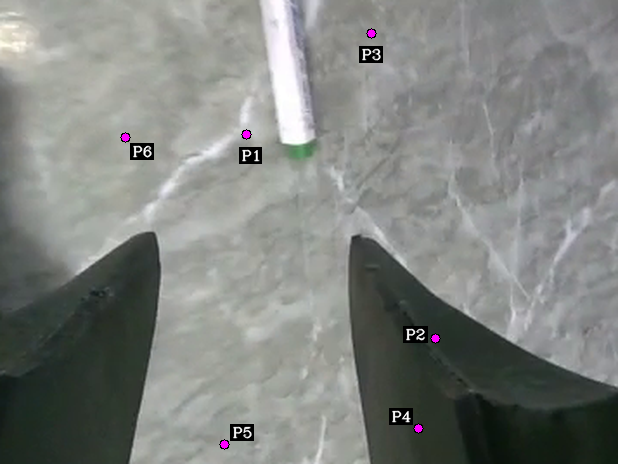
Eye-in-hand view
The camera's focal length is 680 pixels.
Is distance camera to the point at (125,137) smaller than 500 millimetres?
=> yes
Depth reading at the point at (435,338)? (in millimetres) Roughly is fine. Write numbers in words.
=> ninety-one millimetres
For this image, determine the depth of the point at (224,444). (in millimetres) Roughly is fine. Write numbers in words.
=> three hundred two millimetres
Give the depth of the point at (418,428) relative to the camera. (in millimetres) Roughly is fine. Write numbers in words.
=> seventy-nine millimetres
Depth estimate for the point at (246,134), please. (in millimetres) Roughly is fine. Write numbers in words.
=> two hundred fifty-nine millimetres
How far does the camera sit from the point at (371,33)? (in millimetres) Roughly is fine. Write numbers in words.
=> two hundred fifty-three millimetres
